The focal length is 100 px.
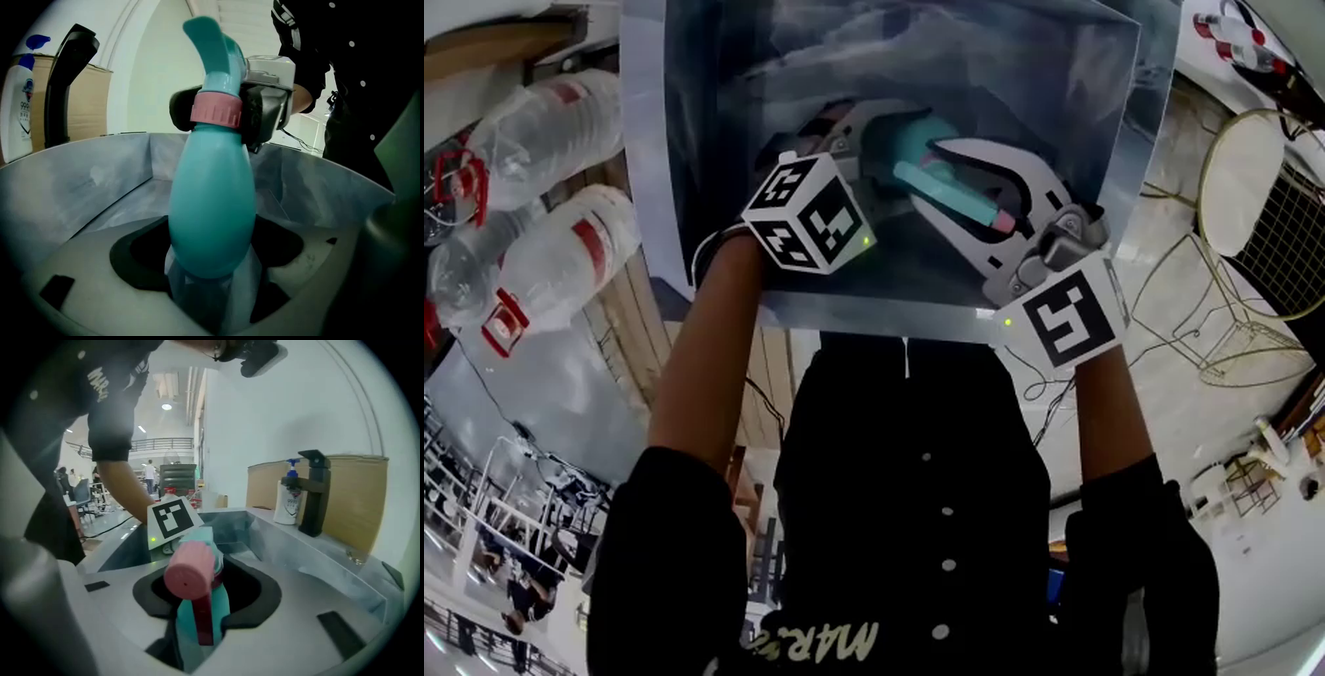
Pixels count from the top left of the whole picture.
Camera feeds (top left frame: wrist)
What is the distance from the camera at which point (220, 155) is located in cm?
5.5

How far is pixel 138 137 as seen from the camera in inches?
8.06

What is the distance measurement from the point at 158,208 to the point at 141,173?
11.9 cm

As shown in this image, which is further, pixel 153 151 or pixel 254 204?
pixel 153 151

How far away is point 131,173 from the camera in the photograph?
7.71 inches

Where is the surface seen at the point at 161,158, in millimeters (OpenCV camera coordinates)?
(-139, -22, 260)

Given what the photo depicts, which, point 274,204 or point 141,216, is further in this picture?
point 274,204

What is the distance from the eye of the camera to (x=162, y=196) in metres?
0.206

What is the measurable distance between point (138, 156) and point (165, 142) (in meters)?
0.080

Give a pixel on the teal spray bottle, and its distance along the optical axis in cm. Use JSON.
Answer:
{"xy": [213, 203], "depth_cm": 5.3}

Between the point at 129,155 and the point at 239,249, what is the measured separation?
0.841 ft

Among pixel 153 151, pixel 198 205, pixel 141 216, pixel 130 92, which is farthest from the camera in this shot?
pixel 130 92

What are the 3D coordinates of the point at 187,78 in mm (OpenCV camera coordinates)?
(-225, -867, 762)

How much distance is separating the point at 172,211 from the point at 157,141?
24.1cm

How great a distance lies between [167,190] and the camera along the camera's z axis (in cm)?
22.6

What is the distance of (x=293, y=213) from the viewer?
0.466ft

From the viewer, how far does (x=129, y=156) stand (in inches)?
7.31

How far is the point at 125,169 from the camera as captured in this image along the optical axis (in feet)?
0.585
